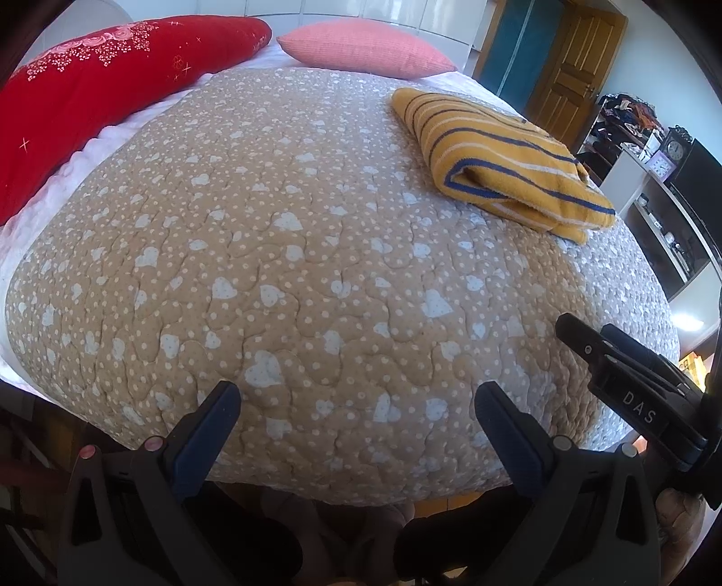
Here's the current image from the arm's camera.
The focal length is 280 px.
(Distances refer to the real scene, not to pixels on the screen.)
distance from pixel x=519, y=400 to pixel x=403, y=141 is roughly 0.280 m
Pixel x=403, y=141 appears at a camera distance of 0.275 m.
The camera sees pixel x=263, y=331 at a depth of 0.130 m.
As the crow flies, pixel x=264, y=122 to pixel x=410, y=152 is 0.178 m.
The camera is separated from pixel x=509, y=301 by 0.168 m.
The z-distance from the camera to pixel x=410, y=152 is 0.262 m.
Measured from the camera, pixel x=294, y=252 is 0.158 m away.
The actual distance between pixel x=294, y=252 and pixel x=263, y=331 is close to 0.053 m.
